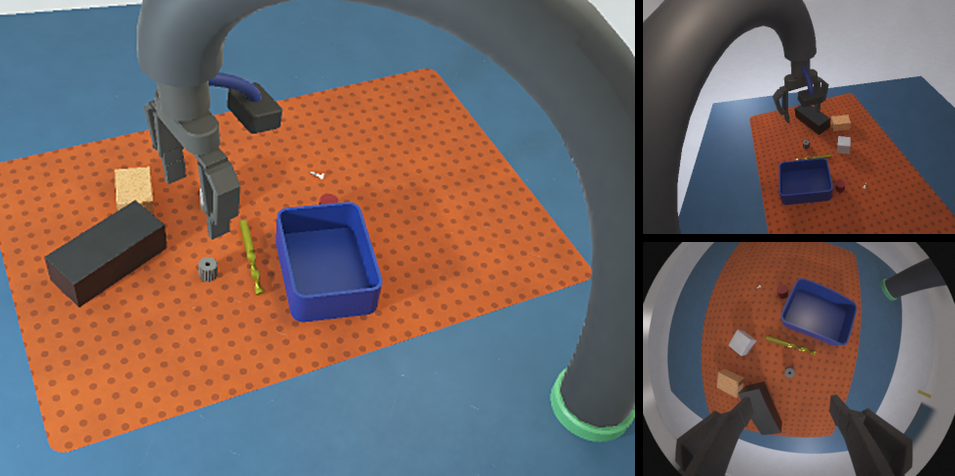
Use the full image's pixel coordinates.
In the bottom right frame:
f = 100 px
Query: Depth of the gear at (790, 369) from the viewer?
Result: ~21.3 cm
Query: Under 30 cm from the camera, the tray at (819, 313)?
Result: yes
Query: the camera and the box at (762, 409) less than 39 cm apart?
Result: yes
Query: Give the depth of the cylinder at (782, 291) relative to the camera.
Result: ~18.4 cm
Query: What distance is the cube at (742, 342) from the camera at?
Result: ~18.0 cm
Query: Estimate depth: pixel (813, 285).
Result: ~17.6 cm
